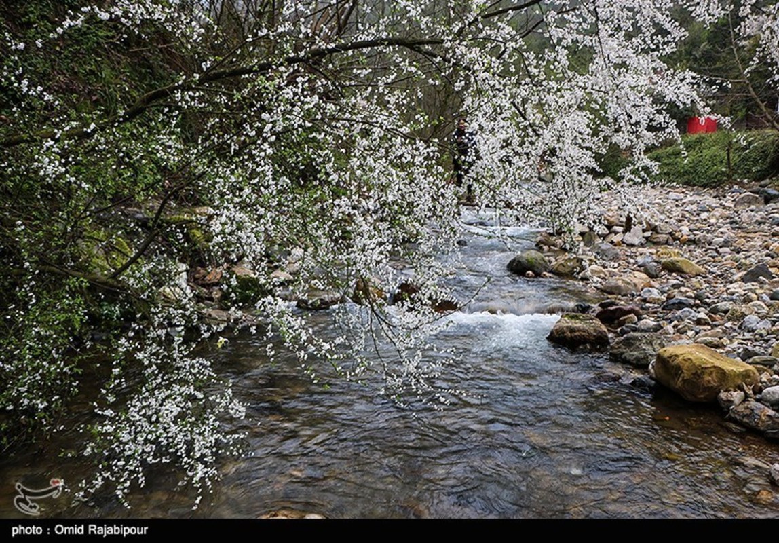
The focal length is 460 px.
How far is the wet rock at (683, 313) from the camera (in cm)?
664.1
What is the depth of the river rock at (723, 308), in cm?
655.1
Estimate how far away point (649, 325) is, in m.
6.480
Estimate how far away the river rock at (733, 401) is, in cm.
444.5
